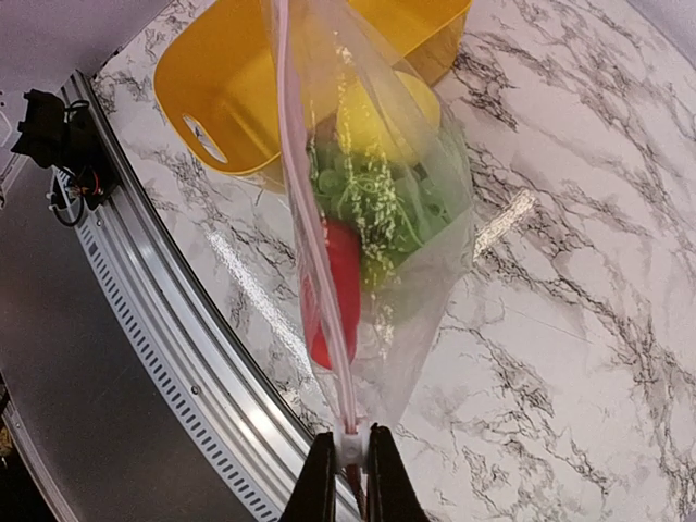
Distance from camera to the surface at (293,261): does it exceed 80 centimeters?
No
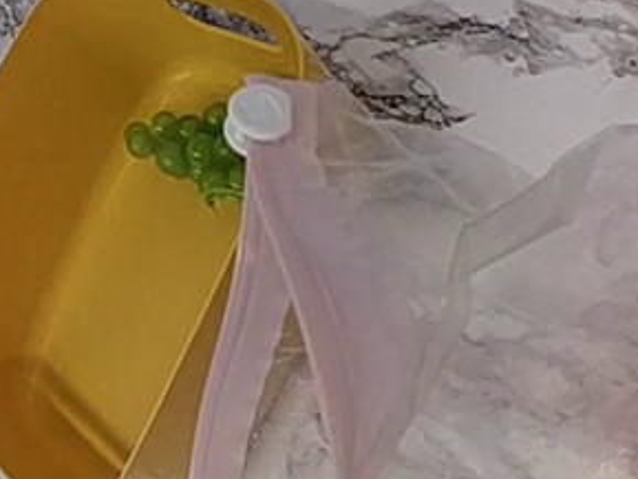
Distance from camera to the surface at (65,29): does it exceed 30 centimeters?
Yes
